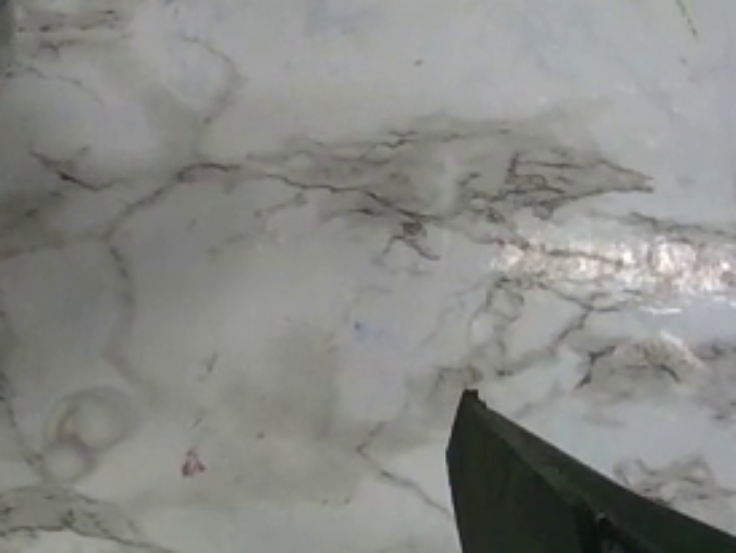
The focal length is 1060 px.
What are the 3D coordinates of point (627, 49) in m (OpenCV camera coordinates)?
(0.072, -0.065, 0.317)

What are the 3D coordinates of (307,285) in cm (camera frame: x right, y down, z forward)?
(-1.9, 0.3, 31.5)

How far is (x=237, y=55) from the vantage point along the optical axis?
323mm

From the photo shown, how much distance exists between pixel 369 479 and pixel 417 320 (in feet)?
0.158

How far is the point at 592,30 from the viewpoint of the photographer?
1.045ft

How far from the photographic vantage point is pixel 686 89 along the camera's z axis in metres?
0.316

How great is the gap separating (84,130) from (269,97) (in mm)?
59

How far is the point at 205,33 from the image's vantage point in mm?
325

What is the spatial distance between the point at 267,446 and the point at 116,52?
131 mm

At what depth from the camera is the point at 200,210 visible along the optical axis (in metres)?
0.319

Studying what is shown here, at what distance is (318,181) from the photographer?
318mm

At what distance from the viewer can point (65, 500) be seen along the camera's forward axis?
313 mm

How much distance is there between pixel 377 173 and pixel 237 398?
79 mm

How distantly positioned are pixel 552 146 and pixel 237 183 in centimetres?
9.2

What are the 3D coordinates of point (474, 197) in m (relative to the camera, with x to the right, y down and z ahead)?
(0.030, -0.023, 0.316)

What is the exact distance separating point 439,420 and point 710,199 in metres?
0.097

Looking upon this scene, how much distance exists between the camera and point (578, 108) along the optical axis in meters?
0.317

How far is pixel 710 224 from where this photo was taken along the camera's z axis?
31.2cm
